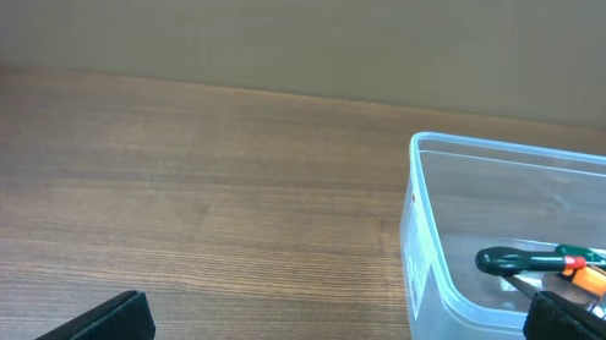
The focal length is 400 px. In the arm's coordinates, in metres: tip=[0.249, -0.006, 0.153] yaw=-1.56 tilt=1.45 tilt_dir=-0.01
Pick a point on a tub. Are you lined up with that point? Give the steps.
Tub: at (421, 242)
Spot straight below the gripper: below the picture
Offset right in the picture ≈ 0.063 m
Offset up in the picture ≈ 0.123 m
Picture right, in the arm's axes = (cos(yaw), sin(yaw)) = (cos(-1.56), sin(-1.56)) = (0.011, -1.000)
Picture up, in the arm's axes = (-sin(yaw), cos(yaw)) = (1.000, 0.011)
Move = offset right × picture right + offset up × picture up = 0.063 × (0.011, -1.000) + 0.123 × (1.000, 0.011) = (0.124, -0.062) m
New position = tip + move = (0.249, -0.006) + (0.124, -0.062) = (0.373, -0.068) m
Length of the move = √(0.124² + (-0.062)²) = 0.139 m
Lined up (within 0.02 m)? 0.139 ≥ 0.02, so no
